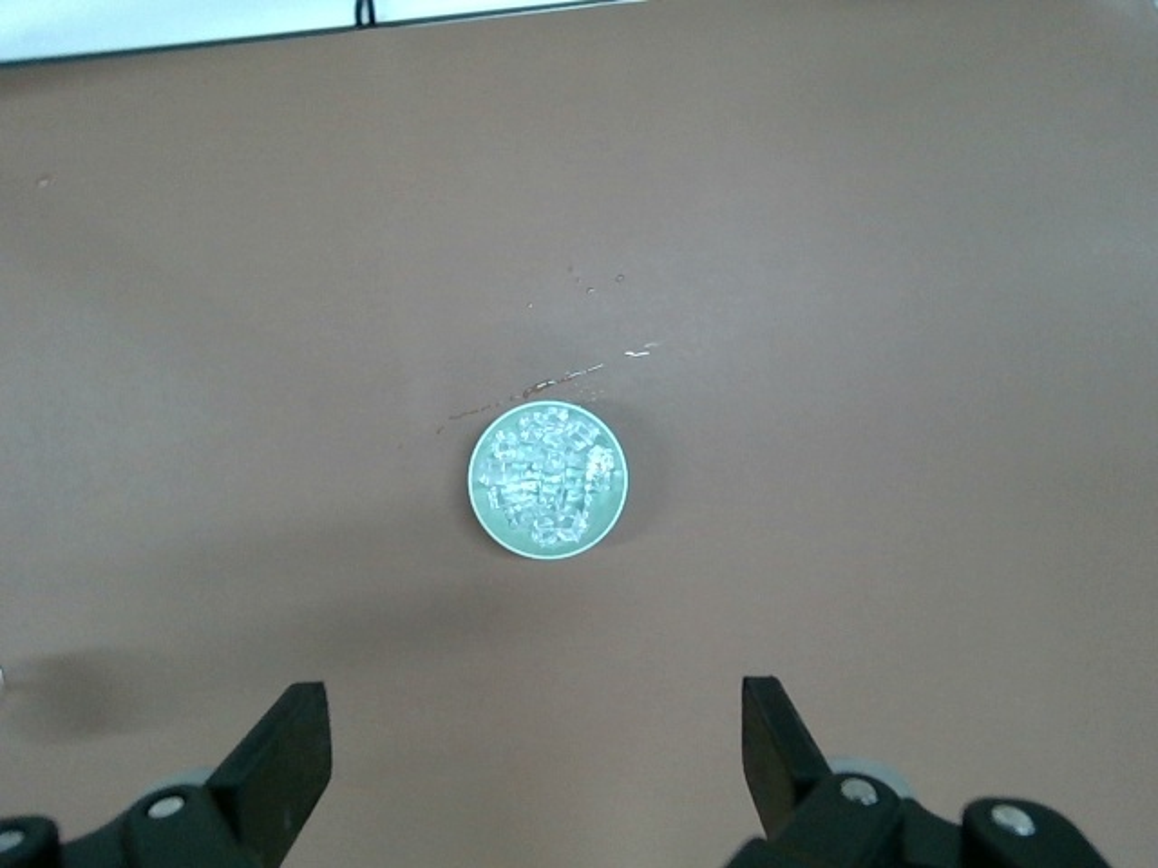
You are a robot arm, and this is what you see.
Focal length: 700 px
Could a parallel gripper set to 6 cm close around the green bowl? Answer yes or no. No
I want to know how far the green bowl is from the camera. In cm, please. Leave out the unit. 60.9
